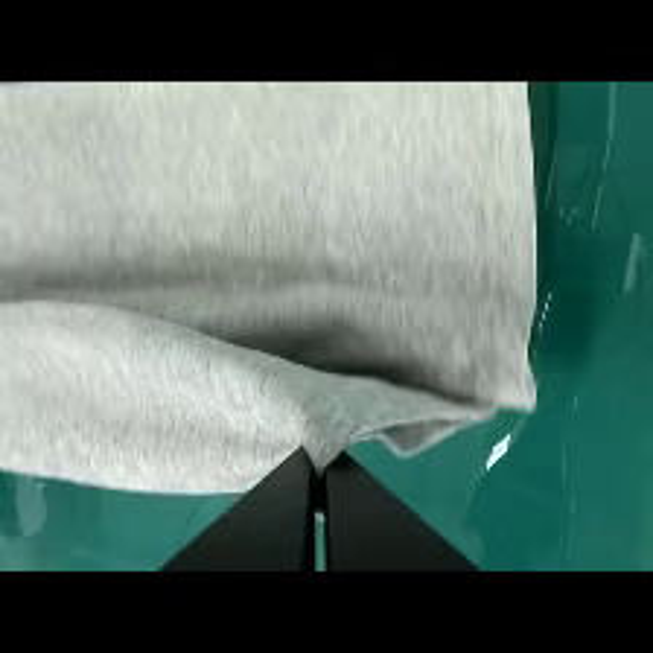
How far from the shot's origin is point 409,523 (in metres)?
0.124

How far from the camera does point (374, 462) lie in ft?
0.965

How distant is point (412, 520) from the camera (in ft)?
0.412

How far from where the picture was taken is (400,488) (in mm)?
294

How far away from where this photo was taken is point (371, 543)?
0.115m

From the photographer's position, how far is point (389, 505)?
0.429ft
